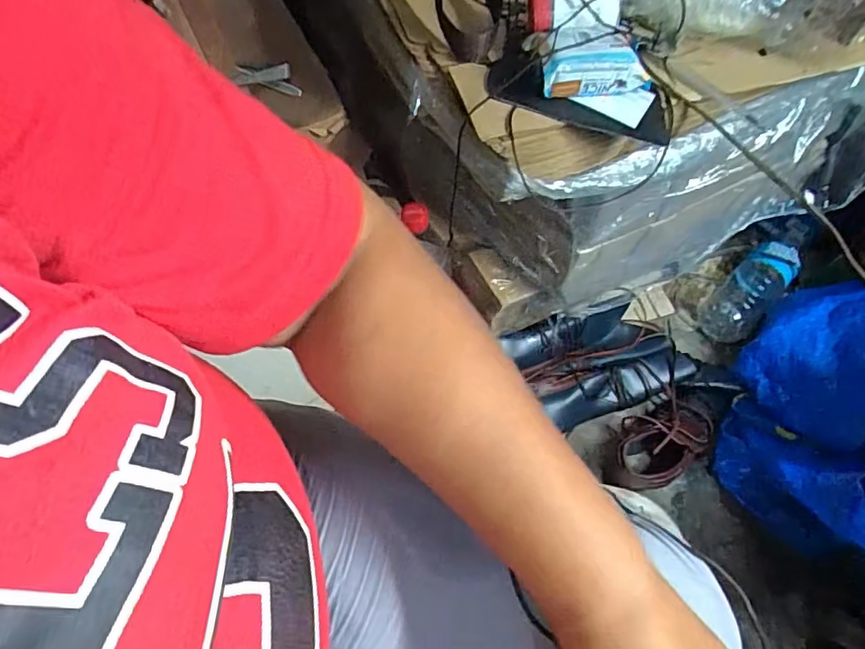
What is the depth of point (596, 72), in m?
0.417
